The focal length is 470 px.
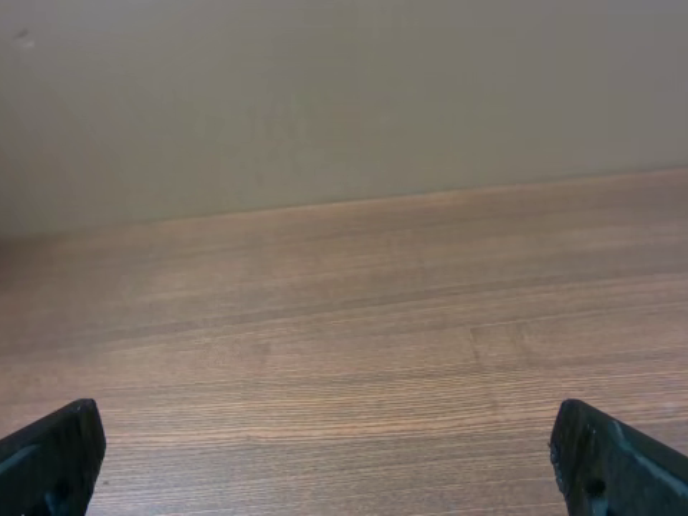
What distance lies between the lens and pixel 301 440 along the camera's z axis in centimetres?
29.6

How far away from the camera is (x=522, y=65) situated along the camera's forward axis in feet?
1.773

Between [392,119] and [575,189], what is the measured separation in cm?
24.2

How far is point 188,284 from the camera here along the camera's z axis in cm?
48.2

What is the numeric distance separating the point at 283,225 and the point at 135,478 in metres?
0.347

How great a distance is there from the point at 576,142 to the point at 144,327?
54.6cm

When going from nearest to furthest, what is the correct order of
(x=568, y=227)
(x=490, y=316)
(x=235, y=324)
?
(x=490, y=316) → (x=235, y=324) → (x=568, y=227)

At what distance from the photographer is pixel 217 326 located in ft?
1.352

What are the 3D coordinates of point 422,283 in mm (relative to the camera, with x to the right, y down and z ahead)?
(73, 23, 435)

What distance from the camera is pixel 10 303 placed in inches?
19.19

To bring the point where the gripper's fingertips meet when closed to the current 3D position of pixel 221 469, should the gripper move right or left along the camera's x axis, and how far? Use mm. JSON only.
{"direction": "left", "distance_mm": 73}

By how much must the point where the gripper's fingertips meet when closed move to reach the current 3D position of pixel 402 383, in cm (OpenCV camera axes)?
(4.4, 5.5, 23.5)

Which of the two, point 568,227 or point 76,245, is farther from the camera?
point 76,245

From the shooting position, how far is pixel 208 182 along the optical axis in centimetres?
60.6

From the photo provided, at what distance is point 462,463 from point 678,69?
1.783ft

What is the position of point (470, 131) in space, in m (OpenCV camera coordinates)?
(0.157, -0.157, 0.579)

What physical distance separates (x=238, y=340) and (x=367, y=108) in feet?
1.066

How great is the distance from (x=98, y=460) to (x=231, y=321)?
0.328 metres

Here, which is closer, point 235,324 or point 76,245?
point 235,324

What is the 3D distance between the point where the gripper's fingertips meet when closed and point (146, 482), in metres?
0.243

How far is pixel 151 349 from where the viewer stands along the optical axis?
15.50 inches

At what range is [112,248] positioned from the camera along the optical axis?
1.885ft

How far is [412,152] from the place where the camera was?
1.938 ft

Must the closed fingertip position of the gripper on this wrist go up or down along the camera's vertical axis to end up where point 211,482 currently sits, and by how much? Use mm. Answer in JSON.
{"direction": "down", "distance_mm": 101}

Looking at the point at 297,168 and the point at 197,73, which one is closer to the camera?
the point at 197,73

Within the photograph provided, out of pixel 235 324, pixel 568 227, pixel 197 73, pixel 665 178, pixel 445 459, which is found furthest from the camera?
pixel 665 178

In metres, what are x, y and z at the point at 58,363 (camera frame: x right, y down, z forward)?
(-0.245, 0.090, 0.390)
